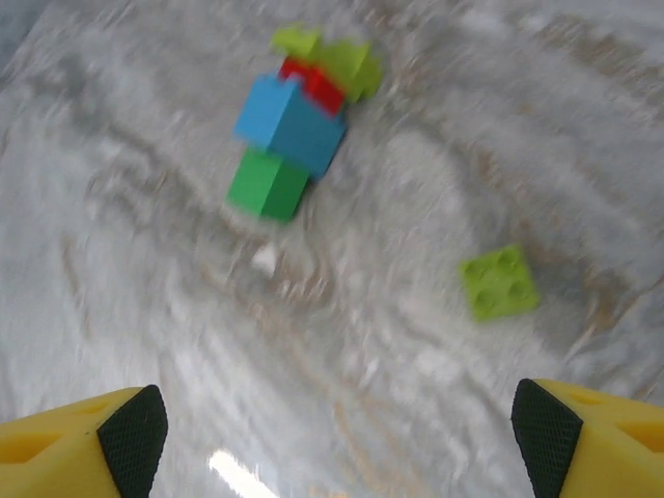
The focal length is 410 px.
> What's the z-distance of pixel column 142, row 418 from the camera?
It's about 84 mm away.
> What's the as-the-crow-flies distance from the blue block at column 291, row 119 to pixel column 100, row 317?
Around 227 mm.
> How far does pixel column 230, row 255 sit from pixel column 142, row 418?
~214 mm
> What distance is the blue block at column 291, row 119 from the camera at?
Depth: 235 mm.
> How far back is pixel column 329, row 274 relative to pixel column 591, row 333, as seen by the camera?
Looks like 64 mm.
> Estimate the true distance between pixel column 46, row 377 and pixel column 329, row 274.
Looks like 256 mm.
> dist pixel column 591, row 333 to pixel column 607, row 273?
Best guess: 32 mm.
